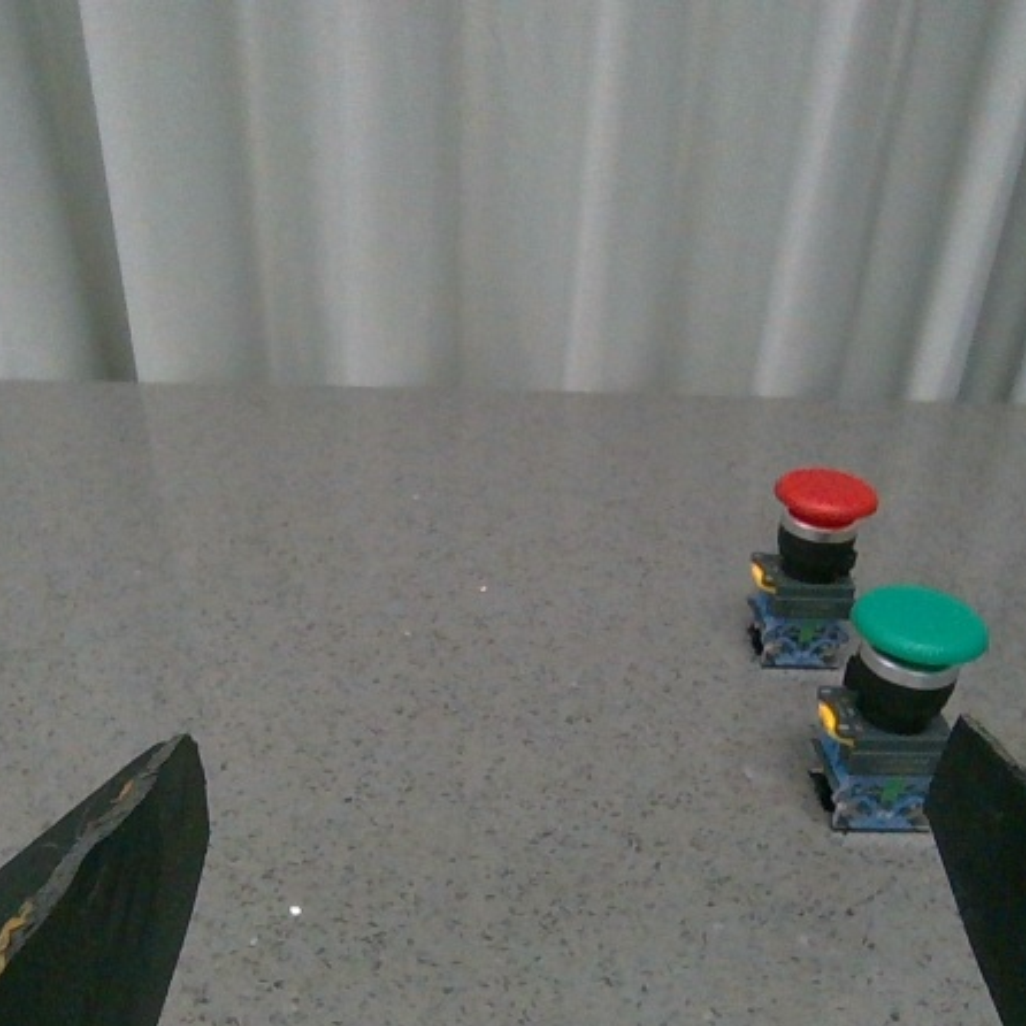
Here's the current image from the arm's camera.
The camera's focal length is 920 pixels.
With the gripper opened to 0.6 inches, will the red cap fit between the fingers? Answer in JSON. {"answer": false}
Please compare the green button and the red cap and say which is nearer to the camera. Answer in JSON. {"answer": "green button"}
Exceeds 0.8 inches in width: the green button? Answer in JSON. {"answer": true}
